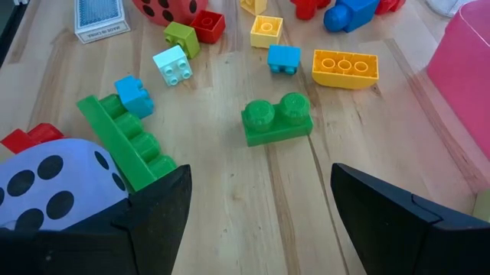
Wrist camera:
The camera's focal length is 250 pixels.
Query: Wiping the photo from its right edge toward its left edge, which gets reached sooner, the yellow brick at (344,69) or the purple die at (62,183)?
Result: the yellow brick
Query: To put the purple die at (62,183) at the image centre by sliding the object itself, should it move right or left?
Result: right
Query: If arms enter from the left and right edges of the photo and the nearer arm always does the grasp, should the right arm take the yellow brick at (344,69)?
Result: yes
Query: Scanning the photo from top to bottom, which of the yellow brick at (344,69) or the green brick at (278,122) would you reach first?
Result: the yellow brick
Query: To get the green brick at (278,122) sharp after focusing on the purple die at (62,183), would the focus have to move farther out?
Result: yes
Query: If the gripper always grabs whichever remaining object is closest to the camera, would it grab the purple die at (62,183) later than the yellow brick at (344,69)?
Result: no
